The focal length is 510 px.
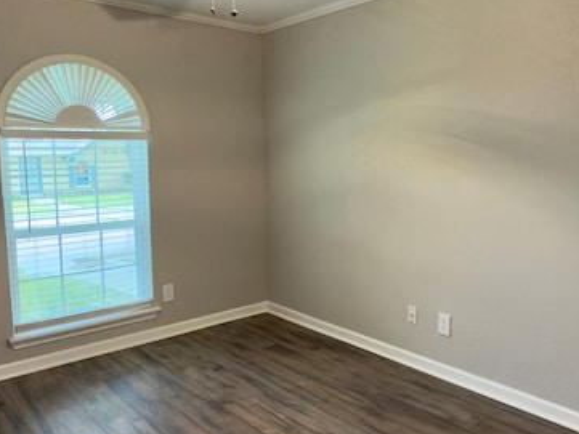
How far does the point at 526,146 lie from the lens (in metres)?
2.52

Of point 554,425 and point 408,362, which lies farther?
point 408,362

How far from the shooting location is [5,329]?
3.26m

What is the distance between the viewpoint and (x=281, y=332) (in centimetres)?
393

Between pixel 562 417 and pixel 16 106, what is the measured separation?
3509mm

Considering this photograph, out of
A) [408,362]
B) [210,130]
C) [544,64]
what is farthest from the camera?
[210,130]

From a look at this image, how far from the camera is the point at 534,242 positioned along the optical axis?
2.53m

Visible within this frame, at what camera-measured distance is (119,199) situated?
3.64 meters

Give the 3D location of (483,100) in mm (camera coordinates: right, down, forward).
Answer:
(1061, -639, 2675)

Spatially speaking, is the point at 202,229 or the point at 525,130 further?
the point at 202,229

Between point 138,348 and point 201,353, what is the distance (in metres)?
0.47

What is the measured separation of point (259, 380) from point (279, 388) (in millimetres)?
170

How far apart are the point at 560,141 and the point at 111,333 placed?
311 centimetres

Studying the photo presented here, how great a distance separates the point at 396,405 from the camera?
9.03 ft

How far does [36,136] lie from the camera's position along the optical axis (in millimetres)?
3239

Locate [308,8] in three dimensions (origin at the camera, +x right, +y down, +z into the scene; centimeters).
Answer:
(14, -149, 356)

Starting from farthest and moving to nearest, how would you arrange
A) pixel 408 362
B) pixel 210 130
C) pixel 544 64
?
pixel 210 130
pixel 408 362
pixel 544 64

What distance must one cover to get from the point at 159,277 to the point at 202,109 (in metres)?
1.31

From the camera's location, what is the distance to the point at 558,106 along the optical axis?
237cm

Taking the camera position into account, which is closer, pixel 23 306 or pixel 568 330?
pixel 568 330

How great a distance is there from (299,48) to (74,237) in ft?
6.89

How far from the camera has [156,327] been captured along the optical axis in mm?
3860

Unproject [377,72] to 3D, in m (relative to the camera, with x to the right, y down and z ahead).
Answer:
(0.58, -0.95, 3.26)
